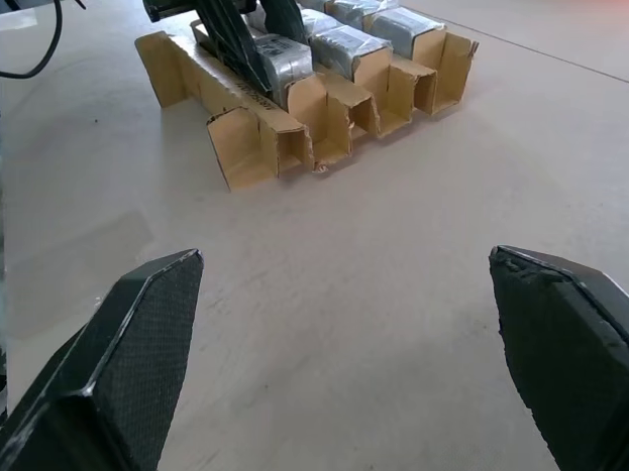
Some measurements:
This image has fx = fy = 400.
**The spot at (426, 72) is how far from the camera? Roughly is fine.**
Approximately 24 centimeters.

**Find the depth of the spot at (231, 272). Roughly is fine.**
The spot at (231, 272) sits about 19 centimeters away.

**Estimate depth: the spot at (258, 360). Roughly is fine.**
About 15 centimeters.

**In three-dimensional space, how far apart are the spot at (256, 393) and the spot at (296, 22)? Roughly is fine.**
My estimate is 21 centimeters.

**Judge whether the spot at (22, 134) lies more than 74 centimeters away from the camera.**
no

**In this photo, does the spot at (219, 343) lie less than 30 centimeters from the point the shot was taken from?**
yes

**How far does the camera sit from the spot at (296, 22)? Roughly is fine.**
24 centimeters from the camera.

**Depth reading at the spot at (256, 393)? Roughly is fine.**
About 14 centimeters.

